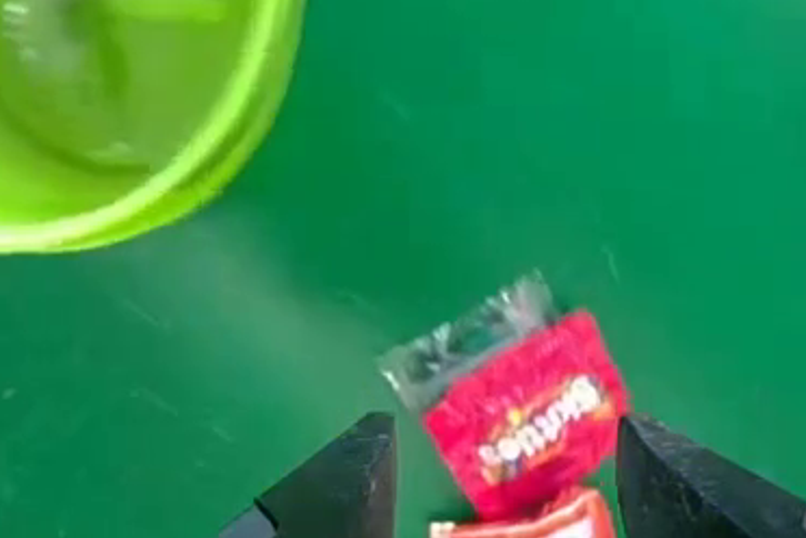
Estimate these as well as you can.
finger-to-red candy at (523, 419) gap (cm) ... 19.3
